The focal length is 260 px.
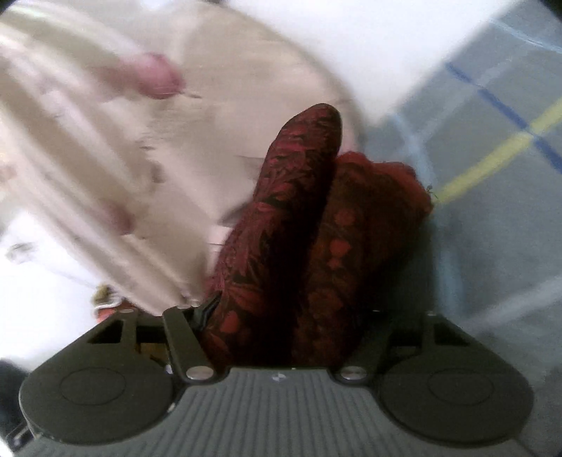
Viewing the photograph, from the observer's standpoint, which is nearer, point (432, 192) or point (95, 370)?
point (95, 370)

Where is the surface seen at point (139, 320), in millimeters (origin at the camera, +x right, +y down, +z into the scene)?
(-48, 31, 78)

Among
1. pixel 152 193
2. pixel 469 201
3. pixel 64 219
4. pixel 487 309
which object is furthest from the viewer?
pixel 64 219

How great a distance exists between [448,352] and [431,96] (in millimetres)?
298

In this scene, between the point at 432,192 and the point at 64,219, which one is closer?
the point at 432,192

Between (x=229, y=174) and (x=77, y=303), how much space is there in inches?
68.48

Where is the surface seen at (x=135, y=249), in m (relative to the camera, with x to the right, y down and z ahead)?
(-0.485, 0.062, 0.805)

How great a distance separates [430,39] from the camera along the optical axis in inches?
8.80

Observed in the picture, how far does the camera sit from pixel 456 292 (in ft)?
0.38

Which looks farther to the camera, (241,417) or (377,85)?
(377,85)

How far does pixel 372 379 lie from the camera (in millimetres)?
53

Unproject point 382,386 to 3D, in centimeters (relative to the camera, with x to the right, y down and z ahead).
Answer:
(2.5, 3.6, 5.0)

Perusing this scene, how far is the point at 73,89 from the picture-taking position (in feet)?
1.15

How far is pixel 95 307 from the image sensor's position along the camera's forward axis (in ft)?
4.06

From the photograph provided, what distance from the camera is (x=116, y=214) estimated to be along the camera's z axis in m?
0.59

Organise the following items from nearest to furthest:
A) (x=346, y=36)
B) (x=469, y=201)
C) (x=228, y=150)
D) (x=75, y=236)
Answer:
1. (x=469, y=201)
2. (x=346, y=36)
3. (x=228, y=150)
4. (x=75, y=236)

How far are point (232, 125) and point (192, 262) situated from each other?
43.1cm

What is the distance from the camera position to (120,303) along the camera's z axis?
123.8 centimetres

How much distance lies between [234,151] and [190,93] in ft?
0.46

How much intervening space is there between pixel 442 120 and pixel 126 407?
30.3cm

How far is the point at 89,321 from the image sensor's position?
1.39m

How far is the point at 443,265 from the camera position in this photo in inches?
5.37

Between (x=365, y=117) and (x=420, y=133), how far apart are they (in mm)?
128
